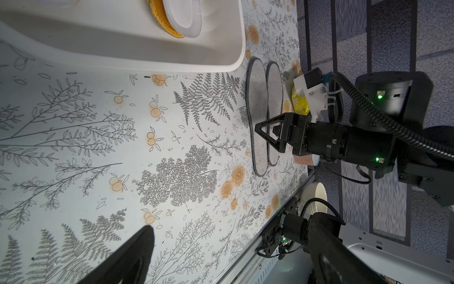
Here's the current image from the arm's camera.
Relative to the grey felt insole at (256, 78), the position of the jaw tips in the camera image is lower.
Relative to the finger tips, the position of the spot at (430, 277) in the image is lower.
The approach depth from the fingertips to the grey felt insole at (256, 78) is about 33 cm.
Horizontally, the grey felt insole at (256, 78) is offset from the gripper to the right.
